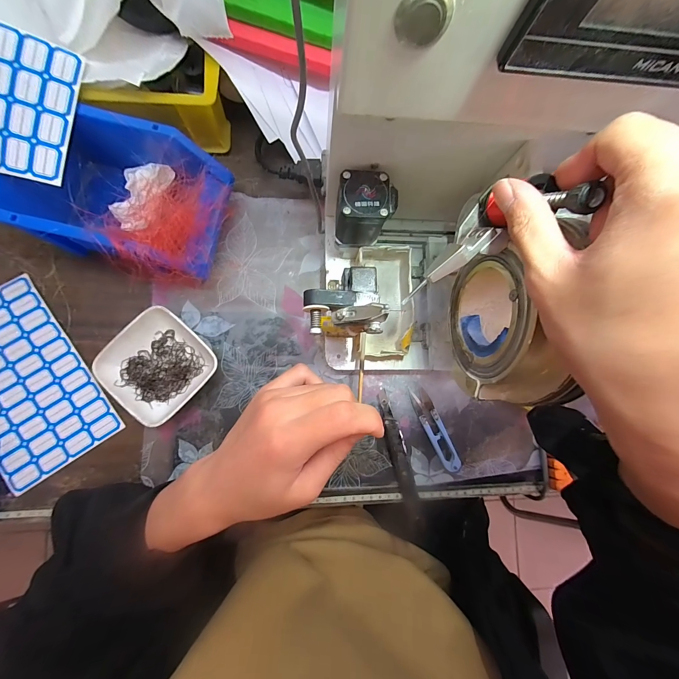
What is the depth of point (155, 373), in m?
0.291
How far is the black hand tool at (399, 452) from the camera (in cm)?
32.2
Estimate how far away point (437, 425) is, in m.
0.326
